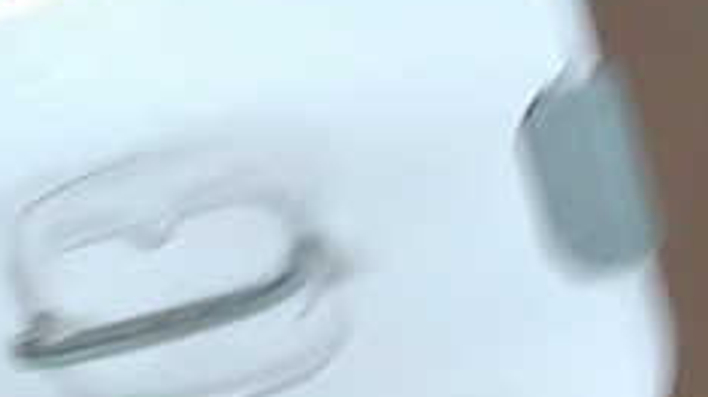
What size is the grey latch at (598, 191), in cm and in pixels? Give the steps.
True span ≈ 6.2 cm
Opposite edges: (568, 86), (619, 264)
Span in pixels = sqrt((619 - 568)^2 + (264 - 86)^2) = 185 px
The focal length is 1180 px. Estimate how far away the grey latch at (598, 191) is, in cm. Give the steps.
Distance = focal length * true span / span in pixels = 1180 * 6.2 / 185 = 39.5 cm
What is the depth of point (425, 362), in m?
0.425
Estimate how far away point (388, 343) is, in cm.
42.6
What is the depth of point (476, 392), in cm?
42.4
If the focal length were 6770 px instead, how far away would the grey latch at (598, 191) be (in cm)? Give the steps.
Distance = focal length * true span / span in pixels = 6770 * 6.2 / 185 = 226.9 cm
